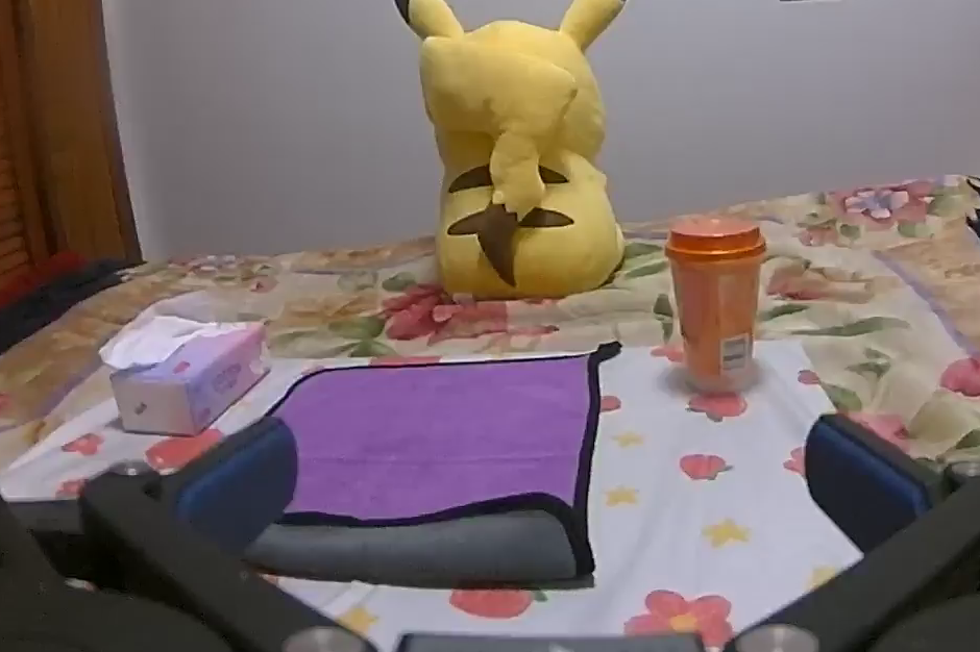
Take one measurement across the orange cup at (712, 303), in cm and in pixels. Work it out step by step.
Real span ≈ 6.6 cm
Edge pixels: (676, 300), (757, 308)
Apparent span = sqrt((757 - 676)^2 + (308 - 300)^2) = 81 px
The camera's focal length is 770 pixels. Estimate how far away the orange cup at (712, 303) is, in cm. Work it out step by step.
Distance = focal length * real span / apparent span = 770 * 6.6 / 81 = 62.7 cm
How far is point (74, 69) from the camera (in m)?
1.821
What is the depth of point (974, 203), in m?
1.056
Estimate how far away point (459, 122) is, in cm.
94.1
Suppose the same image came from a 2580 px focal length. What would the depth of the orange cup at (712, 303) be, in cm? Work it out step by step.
Distance = focal length * real span / apparent span = 2580 * 6.6 / 81 = 210.2 cm
